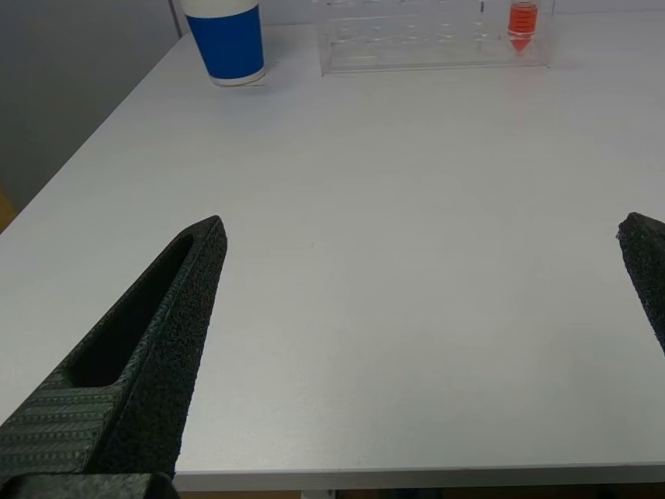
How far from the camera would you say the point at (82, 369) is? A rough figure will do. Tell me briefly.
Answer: From the lens, the point at (82, 369) is about 3 in away.
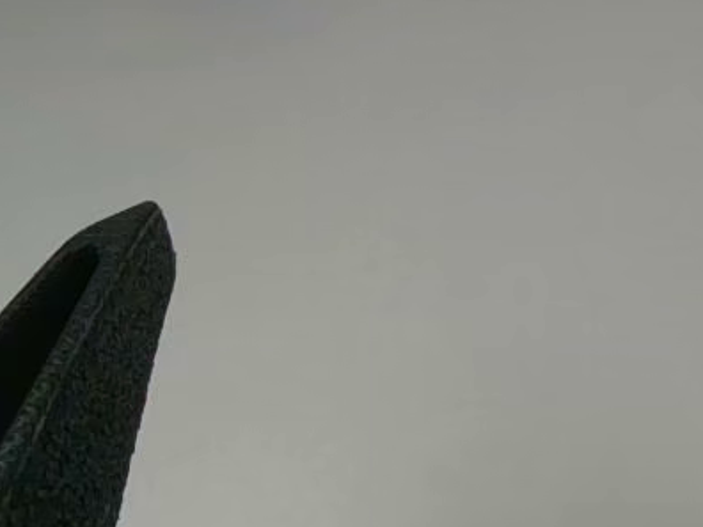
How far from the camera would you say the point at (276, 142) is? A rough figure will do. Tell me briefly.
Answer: From the lens, the point at (276, 142) is about 15 in away.
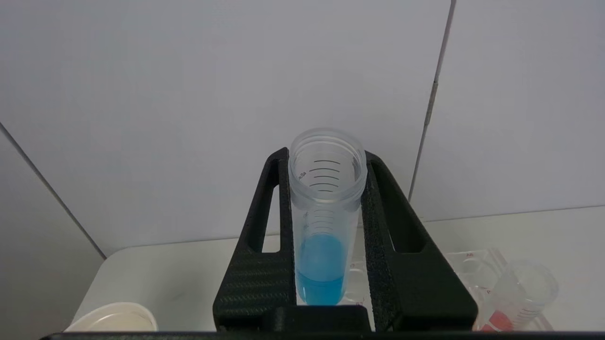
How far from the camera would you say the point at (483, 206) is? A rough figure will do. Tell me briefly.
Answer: From the lens, the point at (483, 206) is about 16 in away.
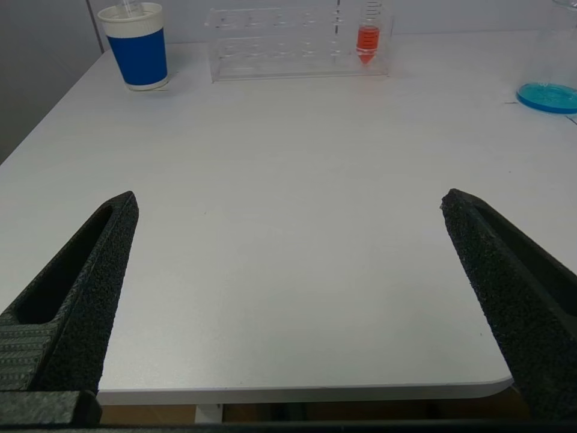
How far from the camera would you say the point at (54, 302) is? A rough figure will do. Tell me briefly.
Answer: From the lens, the point at (54, 302) is about 3 in away.
